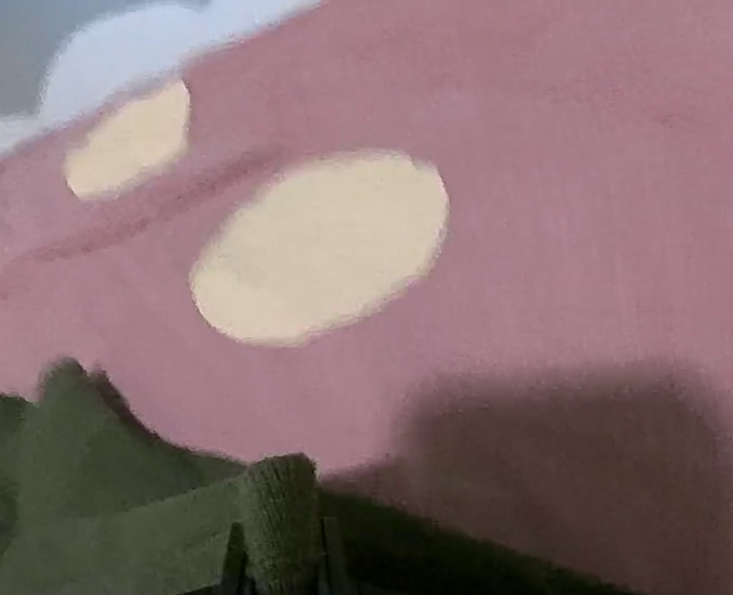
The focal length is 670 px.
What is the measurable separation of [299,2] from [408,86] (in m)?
0.338

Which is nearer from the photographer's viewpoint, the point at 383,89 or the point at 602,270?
the point at 602,270

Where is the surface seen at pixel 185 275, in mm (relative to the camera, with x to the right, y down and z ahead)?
(-72, -9, 260)

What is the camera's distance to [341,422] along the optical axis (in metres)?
0.183

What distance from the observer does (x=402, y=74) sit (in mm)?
275

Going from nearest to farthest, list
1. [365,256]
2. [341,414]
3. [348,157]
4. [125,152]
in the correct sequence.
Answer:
[341,414], [365,256], [348,157], [125,152]

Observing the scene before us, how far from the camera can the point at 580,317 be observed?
0.170 metres

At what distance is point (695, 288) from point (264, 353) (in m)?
0.133

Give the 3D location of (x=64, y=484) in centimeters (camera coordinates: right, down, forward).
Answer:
(-9.5, 5.8, 18.9)

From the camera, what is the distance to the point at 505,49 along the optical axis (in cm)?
25.6

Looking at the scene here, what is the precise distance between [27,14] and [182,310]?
1.717 ft

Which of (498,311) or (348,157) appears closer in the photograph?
(498,311)

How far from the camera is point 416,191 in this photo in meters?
0.229

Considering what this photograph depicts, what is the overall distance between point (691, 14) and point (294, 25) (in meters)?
0.214

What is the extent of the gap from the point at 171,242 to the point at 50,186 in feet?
0.549

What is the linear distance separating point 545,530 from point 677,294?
0.230 ft

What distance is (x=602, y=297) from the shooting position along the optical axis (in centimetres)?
17.1

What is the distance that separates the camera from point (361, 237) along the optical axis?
227 millimetres

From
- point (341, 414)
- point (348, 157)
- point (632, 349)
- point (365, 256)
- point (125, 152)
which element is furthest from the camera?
point (125, 152)

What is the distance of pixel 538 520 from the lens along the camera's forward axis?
14.2 cm

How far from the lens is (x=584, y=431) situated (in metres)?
0.150

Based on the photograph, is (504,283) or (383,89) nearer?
(504,283)

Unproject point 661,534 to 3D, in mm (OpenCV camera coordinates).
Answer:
(65, 49, 127)
